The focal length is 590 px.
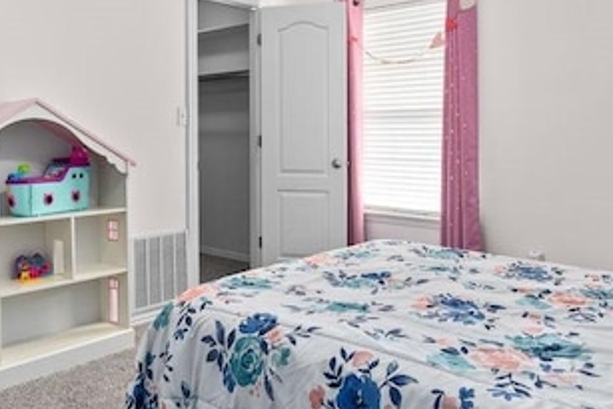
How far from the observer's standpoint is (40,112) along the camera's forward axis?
2.81m

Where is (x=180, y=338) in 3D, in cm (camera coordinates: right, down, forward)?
(-39, 40, 184)

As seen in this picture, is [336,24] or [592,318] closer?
[592,318]

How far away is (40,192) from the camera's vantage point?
289 centimetres

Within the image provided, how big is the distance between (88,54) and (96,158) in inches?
24.2

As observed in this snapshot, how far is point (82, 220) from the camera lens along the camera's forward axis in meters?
3.35

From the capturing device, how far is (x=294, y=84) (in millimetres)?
4384

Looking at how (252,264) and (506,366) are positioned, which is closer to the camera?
(506,366)

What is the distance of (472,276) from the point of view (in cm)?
235

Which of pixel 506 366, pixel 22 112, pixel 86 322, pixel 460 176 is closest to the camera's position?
pixel 506 366

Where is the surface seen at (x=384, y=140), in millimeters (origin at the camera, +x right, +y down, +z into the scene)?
(575, -498, 4489)

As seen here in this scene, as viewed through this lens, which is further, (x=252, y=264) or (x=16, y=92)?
(x=252, y=264)

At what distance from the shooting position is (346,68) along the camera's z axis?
14.0ft

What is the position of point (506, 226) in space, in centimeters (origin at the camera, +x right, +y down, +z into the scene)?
(127, 12, 396)

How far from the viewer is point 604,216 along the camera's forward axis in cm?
360

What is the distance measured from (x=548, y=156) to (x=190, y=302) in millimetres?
2694

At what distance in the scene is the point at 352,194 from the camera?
14.6ft

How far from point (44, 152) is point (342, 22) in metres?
2.29

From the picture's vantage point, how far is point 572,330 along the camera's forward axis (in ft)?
5.73

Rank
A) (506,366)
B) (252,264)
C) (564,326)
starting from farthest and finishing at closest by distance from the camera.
(252,264)
(564,326)
(506,366)

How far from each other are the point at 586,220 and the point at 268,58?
2400 mm

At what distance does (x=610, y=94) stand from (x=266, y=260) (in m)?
2.57

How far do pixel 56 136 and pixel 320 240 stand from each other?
2038 millimetres
